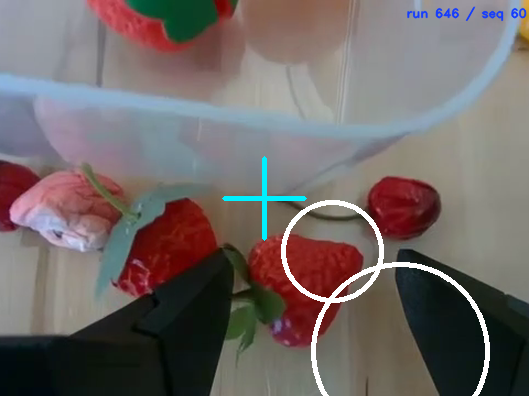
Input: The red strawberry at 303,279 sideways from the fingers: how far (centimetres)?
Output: left: 0.5 cm
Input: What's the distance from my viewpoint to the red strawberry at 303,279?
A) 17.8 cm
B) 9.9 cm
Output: B
